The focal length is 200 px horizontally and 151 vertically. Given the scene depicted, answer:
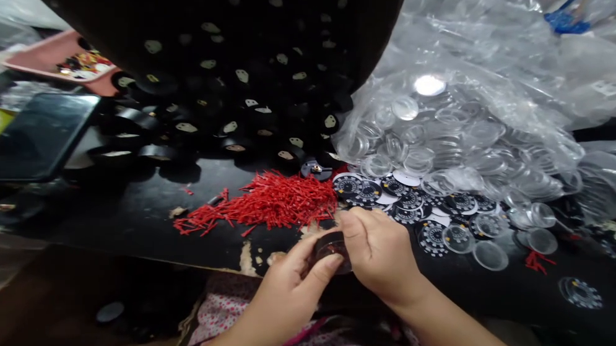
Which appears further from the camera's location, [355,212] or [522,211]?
[522,211]

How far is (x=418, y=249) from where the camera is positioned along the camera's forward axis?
267 millimetres

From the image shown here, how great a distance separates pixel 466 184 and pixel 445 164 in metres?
0.053

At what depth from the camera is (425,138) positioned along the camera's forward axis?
0.315 meters

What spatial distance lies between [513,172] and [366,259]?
1.090 ft

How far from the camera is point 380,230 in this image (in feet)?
0.575

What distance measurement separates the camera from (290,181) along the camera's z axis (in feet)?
0.950

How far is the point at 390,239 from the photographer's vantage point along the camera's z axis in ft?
0.561

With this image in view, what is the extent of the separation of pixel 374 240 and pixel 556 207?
15.67 inches

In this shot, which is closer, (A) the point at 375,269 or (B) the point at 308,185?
(A) the point at 375,269

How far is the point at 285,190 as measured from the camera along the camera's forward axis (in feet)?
0.907

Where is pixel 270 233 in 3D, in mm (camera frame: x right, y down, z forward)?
(-49, 108, 272)

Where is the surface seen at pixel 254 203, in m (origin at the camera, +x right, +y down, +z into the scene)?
(-0.070, 0.055, 0.273)

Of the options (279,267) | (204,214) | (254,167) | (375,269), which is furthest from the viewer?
(254,167)

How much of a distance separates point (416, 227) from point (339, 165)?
166mm

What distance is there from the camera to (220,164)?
32.1cm

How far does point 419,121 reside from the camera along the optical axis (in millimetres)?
303

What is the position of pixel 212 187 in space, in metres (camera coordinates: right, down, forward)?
(-0.138, 0.029, 0.304)

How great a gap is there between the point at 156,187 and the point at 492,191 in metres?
0.505

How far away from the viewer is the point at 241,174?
1.037 feet

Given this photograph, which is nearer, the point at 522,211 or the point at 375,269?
the point at 375,269

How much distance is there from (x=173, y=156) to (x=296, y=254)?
256 mm

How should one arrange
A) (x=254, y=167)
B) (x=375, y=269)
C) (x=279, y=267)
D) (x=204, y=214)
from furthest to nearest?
(x=254, y=167)
(x=204, y=214)
(x=279, y=267)
(x=375, y=269)
